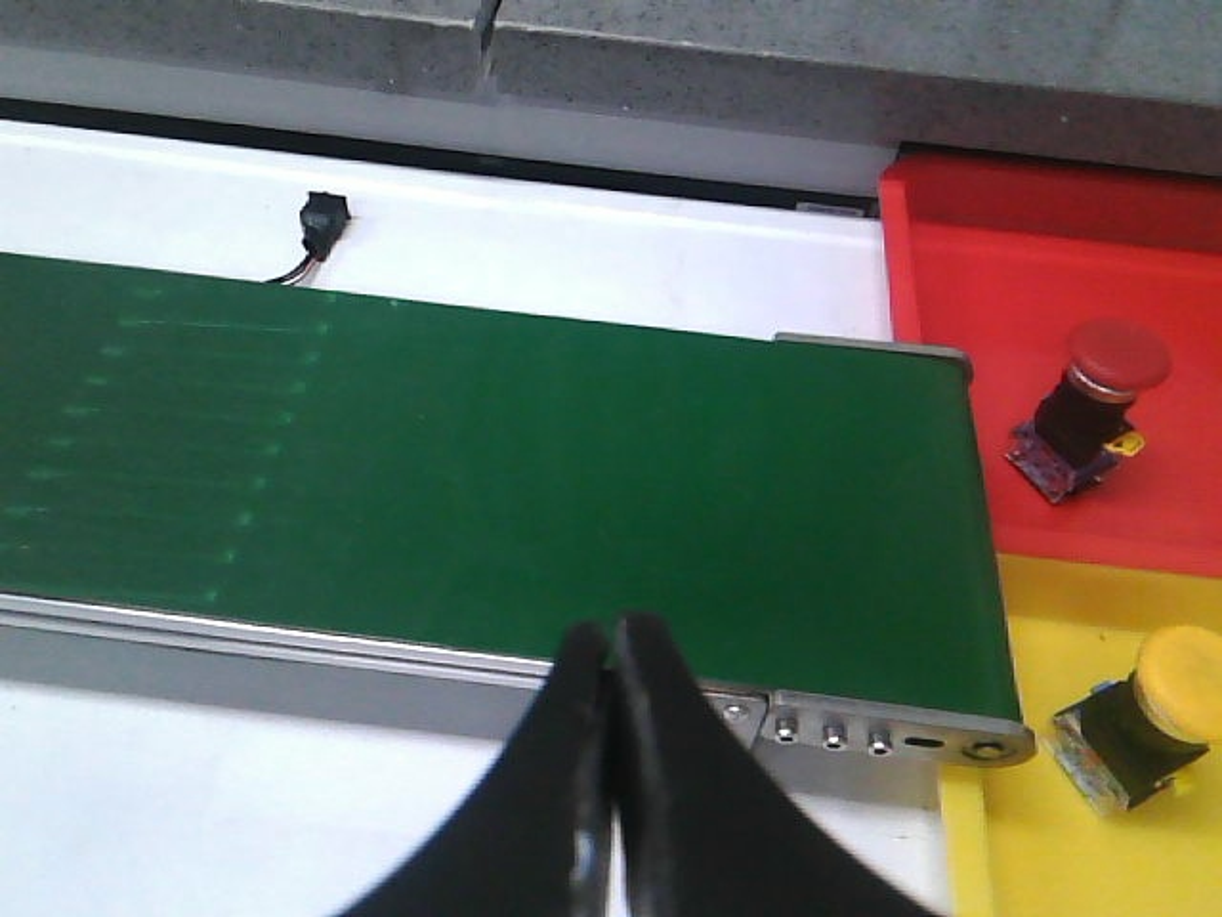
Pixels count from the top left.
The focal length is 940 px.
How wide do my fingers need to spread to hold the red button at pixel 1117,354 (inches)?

1.4 inches

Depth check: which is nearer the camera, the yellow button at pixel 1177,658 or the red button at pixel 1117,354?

the yellow button

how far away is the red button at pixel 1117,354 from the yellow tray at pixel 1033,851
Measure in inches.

7.3 inches

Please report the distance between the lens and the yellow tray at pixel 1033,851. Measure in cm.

32.4 centimeters

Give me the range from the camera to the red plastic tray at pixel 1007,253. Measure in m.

0.522 meters

